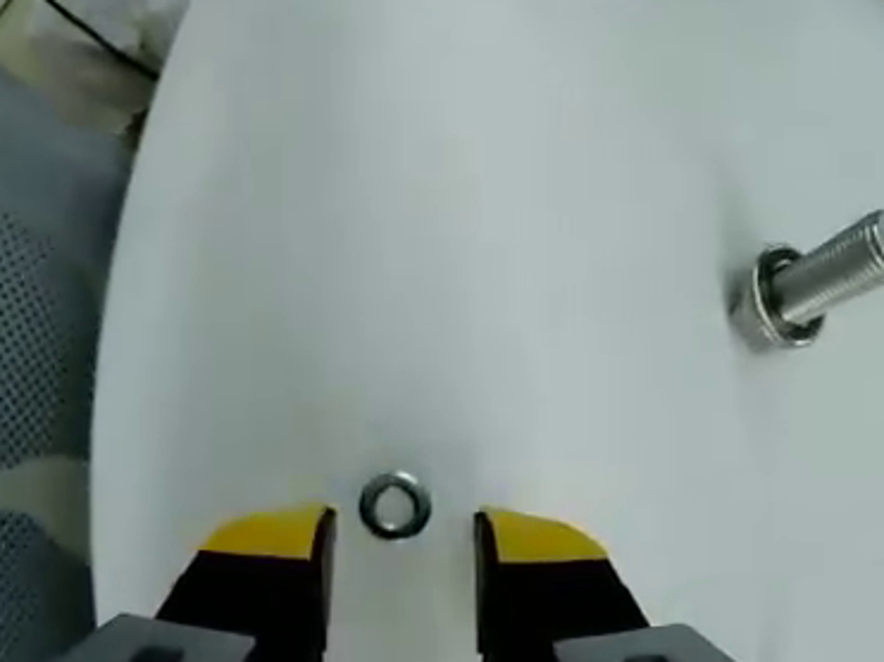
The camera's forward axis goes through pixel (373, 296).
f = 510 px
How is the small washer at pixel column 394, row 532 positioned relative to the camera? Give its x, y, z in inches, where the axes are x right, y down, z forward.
0.1, 2.6, 5.1
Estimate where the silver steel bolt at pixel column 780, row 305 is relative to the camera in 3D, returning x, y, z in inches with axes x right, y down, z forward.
4.9, 0.1, 4.9
